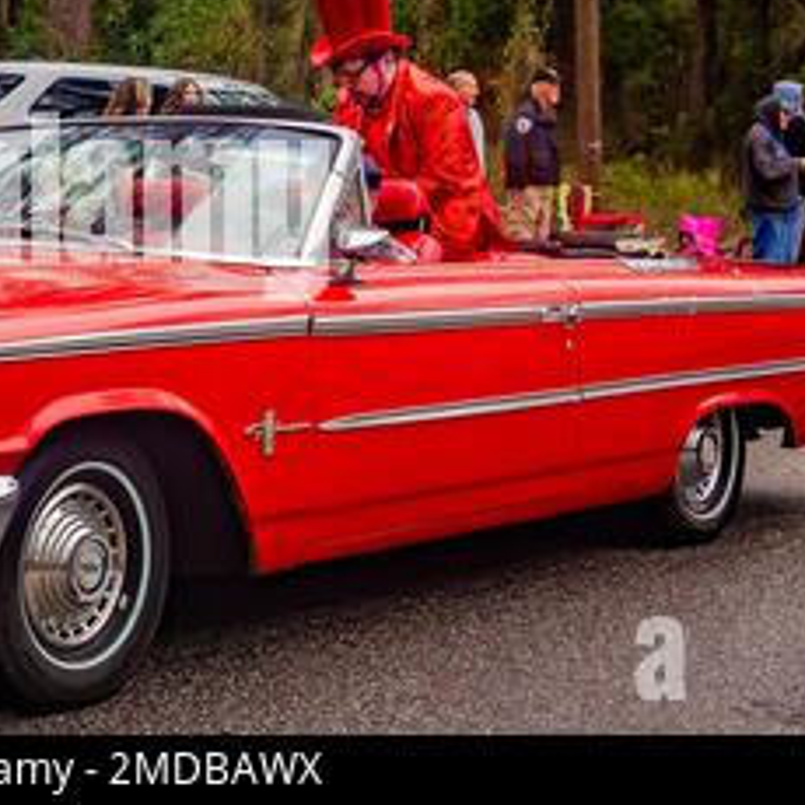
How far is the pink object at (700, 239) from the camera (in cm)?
956.2
